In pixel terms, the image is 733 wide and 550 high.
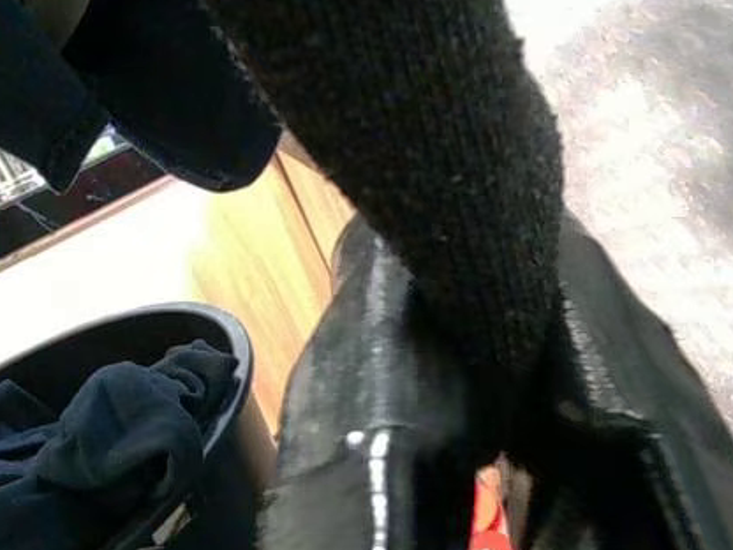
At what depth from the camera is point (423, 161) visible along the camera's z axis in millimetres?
55

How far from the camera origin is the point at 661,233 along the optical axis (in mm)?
152

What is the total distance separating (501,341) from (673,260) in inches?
4.17

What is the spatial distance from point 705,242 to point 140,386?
0.844 ft

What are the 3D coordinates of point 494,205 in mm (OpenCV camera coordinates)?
(10, -5, 56)

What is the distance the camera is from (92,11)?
0.227 metres

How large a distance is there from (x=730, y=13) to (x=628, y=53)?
0.082ft

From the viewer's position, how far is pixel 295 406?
0.203 feet

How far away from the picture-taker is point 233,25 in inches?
2.05

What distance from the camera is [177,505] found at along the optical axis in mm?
291

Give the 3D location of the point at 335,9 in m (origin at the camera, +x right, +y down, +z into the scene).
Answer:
(-0.002, -0.019, 0.051)

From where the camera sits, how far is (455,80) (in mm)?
54

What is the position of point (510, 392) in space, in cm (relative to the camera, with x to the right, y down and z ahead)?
(1.3, 1.0, 6.5)

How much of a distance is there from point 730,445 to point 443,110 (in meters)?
0.037

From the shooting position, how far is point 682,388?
6.1 centimetres

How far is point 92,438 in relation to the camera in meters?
0.294

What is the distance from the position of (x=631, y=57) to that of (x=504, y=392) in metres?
0.099
